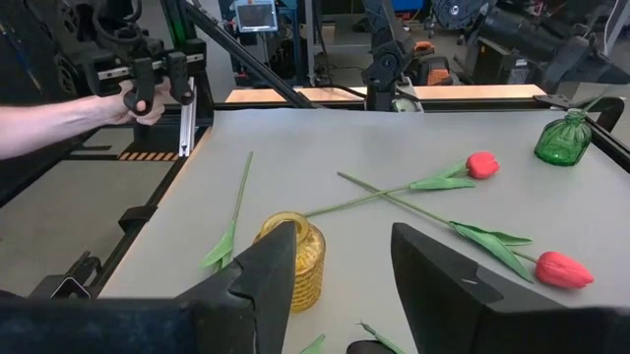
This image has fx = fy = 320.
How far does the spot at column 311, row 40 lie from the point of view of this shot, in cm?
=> I'd estimate 270.0 cm.
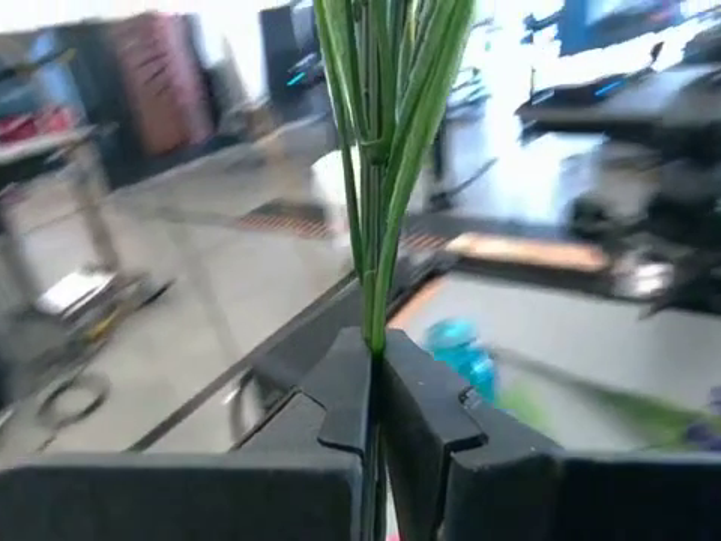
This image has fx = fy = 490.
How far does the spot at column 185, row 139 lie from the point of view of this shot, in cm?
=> I'd estimate 498.9 cm.
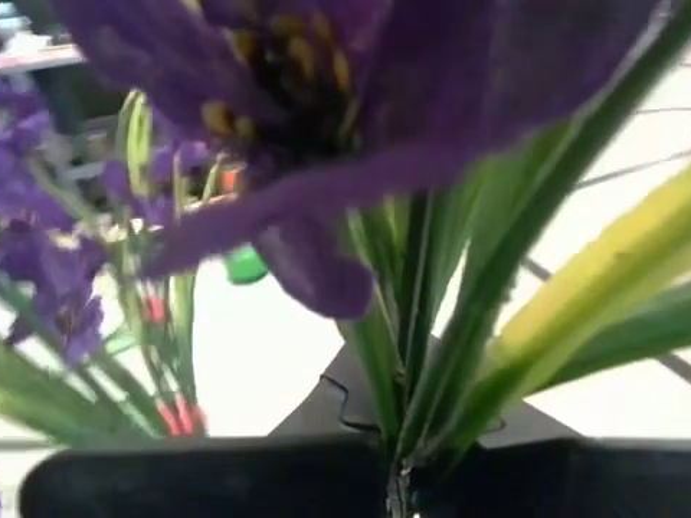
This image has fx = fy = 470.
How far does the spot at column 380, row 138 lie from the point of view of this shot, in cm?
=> I'd estimate 6.6 cm.
